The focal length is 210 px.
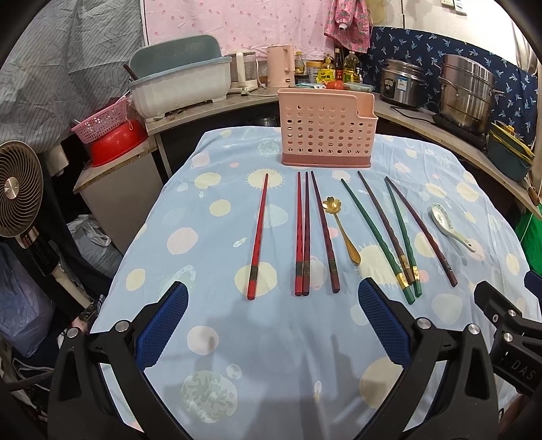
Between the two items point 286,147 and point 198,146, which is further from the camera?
point 198,146

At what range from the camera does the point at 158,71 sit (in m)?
0.642

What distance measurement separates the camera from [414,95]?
0.742m

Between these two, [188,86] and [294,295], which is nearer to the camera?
[294,295]

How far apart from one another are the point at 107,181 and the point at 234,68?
745 millimetres

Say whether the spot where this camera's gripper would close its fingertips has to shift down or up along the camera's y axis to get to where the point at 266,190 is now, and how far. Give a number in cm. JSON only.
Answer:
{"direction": "up", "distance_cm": 8.4}

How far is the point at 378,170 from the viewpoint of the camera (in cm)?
37.8

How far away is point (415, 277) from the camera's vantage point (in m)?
0.197

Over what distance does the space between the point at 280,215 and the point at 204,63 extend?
2.179 ft

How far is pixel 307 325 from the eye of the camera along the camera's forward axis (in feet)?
0.581

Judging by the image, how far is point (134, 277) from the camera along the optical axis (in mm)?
219

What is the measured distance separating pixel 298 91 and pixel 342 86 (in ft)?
2.615

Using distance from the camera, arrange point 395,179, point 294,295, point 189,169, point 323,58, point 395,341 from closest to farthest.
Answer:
point 395,341
point 294,295
point 395,179
point 189,169
point 323,58

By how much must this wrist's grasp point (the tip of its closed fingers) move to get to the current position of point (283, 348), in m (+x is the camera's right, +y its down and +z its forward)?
(0.011, 0.080, 0.031)

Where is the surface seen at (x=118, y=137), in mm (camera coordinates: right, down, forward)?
(-588, -316, 593)

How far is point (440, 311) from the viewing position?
0.526 ft

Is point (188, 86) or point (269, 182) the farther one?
point (188, 86)

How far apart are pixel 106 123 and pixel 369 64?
1.576m

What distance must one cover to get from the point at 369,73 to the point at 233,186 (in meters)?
1.459

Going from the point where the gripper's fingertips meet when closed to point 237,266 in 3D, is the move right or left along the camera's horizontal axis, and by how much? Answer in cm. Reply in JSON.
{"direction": "left", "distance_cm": 3.8}

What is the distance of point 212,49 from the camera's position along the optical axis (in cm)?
65.8

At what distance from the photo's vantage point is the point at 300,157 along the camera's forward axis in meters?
0.390

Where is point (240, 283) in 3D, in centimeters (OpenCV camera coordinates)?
(-3.3, 6.8, 21.7)

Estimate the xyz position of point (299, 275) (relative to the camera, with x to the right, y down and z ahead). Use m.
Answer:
(0.030, 0.060, 0.218)

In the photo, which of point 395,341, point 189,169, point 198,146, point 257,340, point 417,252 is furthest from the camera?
point 198,146

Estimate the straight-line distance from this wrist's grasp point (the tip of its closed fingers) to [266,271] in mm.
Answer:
100

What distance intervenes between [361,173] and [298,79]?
0.977 meters
